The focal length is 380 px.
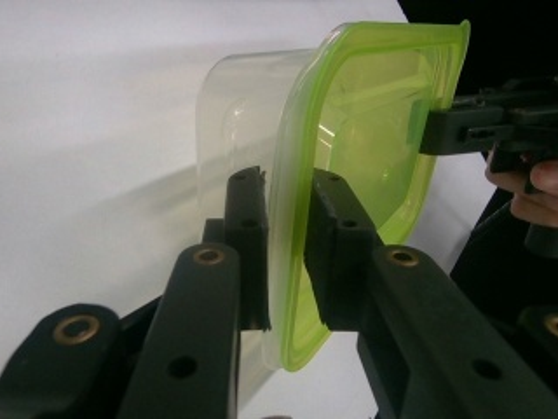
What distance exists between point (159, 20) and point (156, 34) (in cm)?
1.1

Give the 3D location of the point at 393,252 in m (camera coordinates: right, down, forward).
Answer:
(0.023, 0.009, 0.079)

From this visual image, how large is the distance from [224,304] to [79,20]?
0.16 m

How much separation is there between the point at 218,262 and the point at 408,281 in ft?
0.12

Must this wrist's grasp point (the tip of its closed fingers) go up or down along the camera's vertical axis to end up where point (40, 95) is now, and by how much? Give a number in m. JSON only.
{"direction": "up", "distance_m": 0.039}

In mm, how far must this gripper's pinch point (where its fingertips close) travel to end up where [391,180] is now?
122

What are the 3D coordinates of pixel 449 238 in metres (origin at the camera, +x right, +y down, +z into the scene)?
(0.155, 0.026, 0.355)

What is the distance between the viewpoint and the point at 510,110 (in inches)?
7.98

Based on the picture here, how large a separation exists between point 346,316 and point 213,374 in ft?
0.15

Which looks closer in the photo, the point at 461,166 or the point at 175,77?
the point at 175,77

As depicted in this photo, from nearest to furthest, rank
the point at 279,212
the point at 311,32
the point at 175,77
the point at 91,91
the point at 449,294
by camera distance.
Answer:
1. the point at 449,294
2. the point at 279,212
3. the point at 91,91
4. the point at 175,77
5. the point at 311,32

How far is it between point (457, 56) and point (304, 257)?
15.0 centimetres

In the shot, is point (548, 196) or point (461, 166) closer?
point (548, 196)

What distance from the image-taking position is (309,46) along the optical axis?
296 mm

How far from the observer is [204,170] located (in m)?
0.17

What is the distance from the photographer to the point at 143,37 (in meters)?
0.18

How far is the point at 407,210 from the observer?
231 millimetres

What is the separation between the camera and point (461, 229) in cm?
37.9

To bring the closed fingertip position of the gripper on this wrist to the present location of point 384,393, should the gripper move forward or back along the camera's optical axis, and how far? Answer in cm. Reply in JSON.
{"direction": "back", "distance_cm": 3.6}

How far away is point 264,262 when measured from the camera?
0.08 meters

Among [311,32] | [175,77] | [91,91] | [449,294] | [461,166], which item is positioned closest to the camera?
[449,294]

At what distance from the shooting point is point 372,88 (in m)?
0.17

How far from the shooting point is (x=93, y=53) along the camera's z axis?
16.1 cm

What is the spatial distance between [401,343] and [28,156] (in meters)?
0.13

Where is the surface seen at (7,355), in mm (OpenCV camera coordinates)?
(-81, 43, 107)

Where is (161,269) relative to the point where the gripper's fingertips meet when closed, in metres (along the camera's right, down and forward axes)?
(-0.046, 0.029, 0.042)
